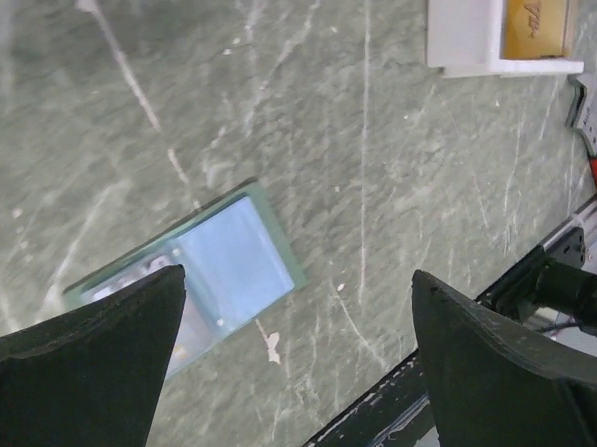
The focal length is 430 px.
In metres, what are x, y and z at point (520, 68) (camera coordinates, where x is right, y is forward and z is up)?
(0.186, 0.353, 0.130)

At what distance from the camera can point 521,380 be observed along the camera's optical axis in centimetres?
6.9

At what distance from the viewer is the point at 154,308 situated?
12.3 centimetres

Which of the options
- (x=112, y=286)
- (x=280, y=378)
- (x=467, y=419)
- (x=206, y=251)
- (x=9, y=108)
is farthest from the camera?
(x=280, y=378)

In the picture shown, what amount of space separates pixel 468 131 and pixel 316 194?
0.642 feet

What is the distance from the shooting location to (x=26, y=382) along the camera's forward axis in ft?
0.23

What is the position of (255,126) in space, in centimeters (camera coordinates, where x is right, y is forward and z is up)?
(-3.2, 33.4, 7.4)

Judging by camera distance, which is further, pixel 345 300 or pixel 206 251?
pixel 345 300

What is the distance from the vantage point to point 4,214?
0.27 m

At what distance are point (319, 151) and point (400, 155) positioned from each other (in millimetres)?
92

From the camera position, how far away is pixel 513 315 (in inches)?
21.81

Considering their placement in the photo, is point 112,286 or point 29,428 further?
point 112,286

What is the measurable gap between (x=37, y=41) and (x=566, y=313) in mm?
618

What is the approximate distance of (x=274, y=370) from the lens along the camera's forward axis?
0.40 m

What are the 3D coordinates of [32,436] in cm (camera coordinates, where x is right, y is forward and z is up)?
(-4.4, 7.2, -3.5)

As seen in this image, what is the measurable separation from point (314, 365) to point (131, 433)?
0.32 meters

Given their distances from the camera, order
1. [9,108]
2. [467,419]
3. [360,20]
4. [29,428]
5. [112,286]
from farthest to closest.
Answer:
1. [360,20]
2. [112,286]
3. [9,108]
4. [467,419]
5. [29,428]

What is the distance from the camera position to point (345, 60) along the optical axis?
359 mm

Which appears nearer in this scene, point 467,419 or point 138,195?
point 467,419

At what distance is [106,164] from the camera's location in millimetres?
289

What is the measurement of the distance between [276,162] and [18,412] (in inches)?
11.55

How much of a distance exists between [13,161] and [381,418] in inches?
16.89

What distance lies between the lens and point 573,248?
599mm
